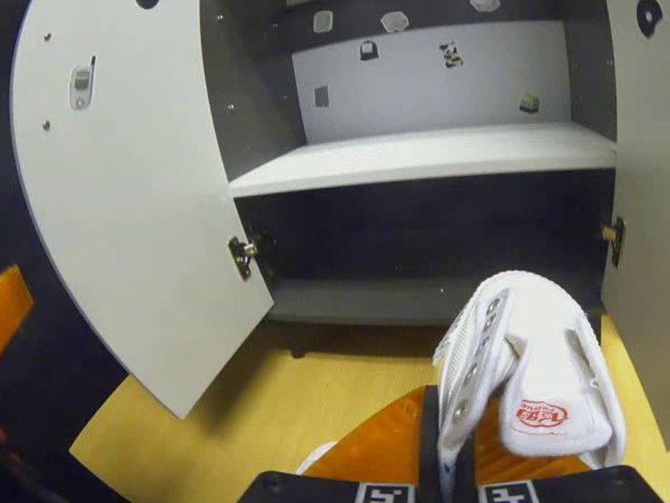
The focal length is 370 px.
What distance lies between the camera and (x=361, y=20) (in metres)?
0.51

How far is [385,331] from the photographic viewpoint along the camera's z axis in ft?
1.99

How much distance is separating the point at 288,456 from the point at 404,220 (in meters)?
0.52

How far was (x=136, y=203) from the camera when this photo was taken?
31.8 centimetres

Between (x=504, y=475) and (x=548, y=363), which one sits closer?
(x=504, y=475)

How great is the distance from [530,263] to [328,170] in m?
0.32

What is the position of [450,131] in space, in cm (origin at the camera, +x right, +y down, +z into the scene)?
(18.3, -22.6, 53.9)

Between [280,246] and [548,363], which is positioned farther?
[280,246]

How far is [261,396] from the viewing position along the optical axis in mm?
531

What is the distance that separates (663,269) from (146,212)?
476 mm

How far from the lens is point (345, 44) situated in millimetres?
547

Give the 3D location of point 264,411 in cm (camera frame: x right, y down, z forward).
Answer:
(-12.5, 27.3, 49.7)

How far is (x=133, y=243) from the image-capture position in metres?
0.32

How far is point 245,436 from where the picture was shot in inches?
17.99

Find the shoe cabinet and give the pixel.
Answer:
[417,153]

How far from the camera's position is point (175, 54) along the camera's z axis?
0.33 metres

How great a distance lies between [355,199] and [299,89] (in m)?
0.27

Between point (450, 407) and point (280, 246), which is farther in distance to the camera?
point (280, 246)
